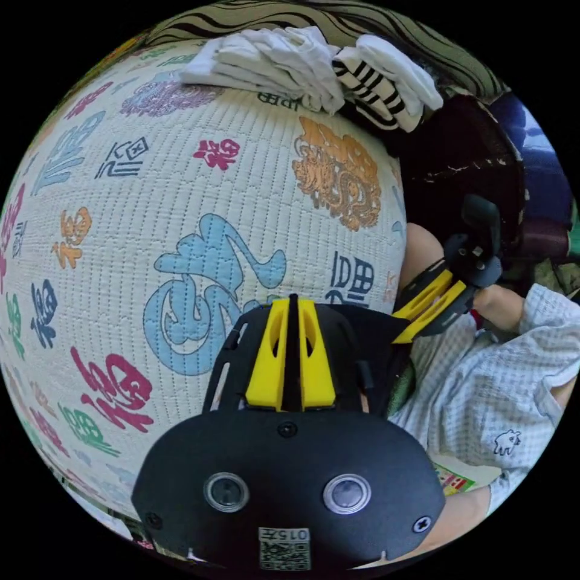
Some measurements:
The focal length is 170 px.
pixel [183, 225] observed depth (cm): 12.3
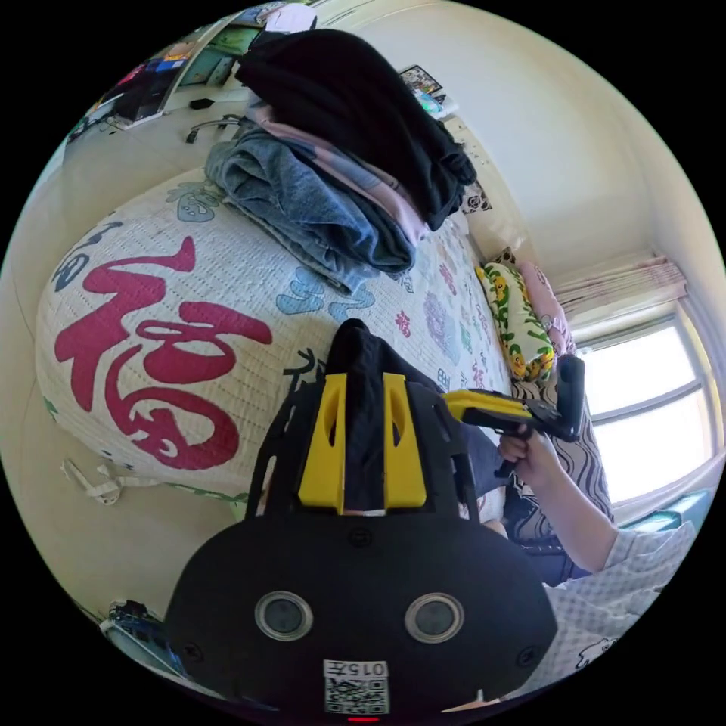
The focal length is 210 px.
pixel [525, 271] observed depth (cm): 129.6
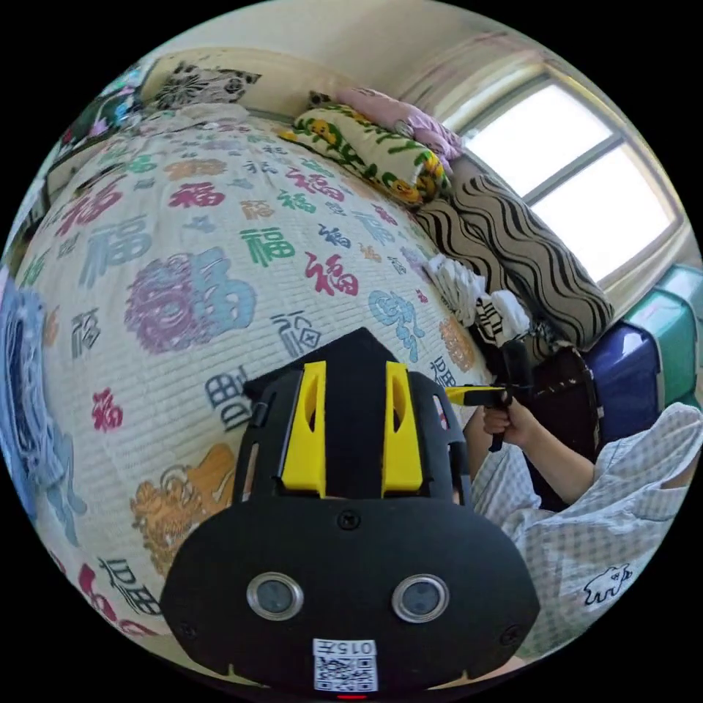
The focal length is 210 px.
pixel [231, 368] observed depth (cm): 21.0
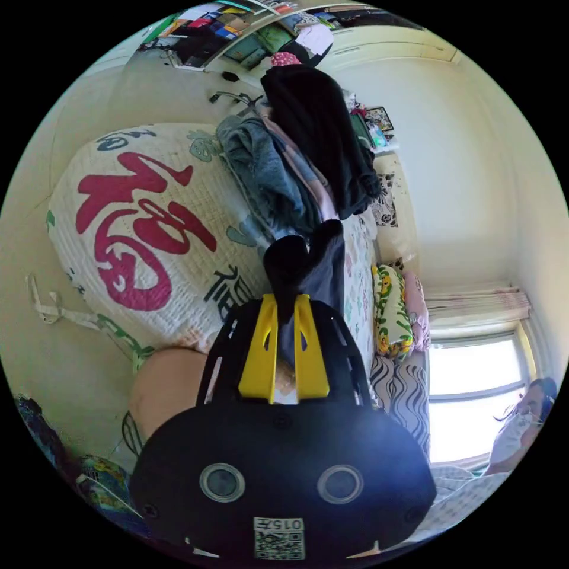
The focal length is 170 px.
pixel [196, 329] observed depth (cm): 16.9
